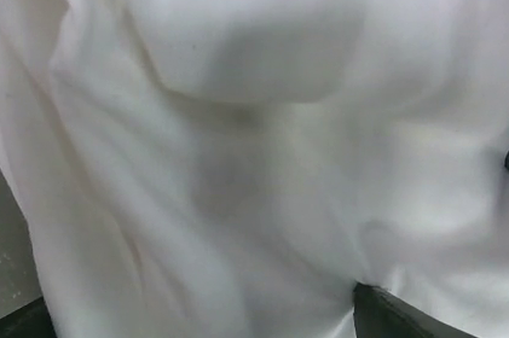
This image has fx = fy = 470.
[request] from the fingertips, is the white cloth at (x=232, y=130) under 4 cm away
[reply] no
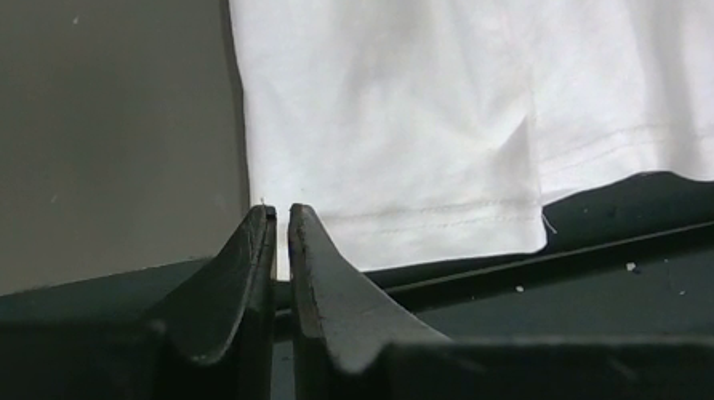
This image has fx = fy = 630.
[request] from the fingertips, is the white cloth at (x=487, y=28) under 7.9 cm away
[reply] no
